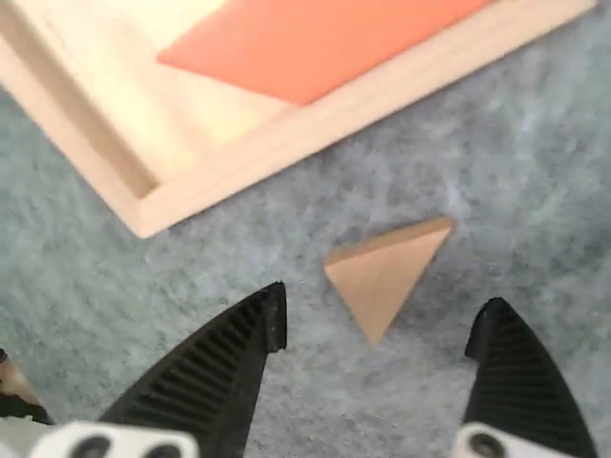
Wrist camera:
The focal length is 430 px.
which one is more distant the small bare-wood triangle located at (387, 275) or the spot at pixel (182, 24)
The more distant is the small bare-wood triangle located at (387, 275).
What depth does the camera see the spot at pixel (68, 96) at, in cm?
10.9 centimeters.
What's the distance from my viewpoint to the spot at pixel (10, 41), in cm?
Looks like 10.1 centimeters.
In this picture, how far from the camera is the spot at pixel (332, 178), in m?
Maybe 0.115 meters.
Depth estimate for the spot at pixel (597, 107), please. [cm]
Maybe 9.5 centimeters.
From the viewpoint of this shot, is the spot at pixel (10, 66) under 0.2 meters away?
Yes
